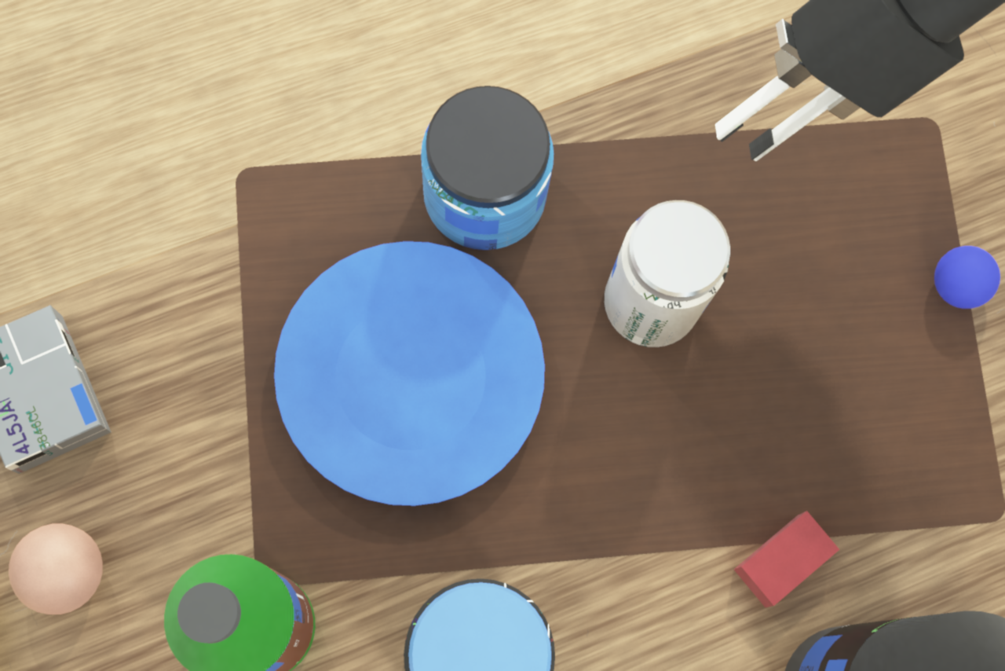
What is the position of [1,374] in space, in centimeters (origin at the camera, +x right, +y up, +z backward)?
(-32.6, -2.5, -91.6)

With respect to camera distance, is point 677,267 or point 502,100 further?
point 502,100

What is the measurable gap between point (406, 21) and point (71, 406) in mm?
1122

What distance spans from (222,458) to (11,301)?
986mm

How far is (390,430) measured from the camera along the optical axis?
942 mm

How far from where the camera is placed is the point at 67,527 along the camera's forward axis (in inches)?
34.88

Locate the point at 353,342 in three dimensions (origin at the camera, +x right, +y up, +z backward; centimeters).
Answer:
(-10.1, -0.5, -95.5)

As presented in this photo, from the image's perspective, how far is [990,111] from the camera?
101.5cm

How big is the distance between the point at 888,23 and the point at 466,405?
14.36 inches

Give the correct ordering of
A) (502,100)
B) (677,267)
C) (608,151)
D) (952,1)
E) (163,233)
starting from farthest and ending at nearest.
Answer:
(163,233)
(608,151)
(502,100)
(677,267)
(952,1)

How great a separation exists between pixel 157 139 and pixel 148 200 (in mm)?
86

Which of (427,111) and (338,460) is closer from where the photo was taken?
(338,460)

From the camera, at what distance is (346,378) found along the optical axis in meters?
0.949

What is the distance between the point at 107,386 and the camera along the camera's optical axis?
947mm

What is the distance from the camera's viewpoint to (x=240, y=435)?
94.2 centimetres

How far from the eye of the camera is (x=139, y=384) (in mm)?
948

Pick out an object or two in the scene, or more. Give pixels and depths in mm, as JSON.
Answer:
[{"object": "plate", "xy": [409, 373], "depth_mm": 951}]

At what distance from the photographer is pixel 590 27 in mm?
1926
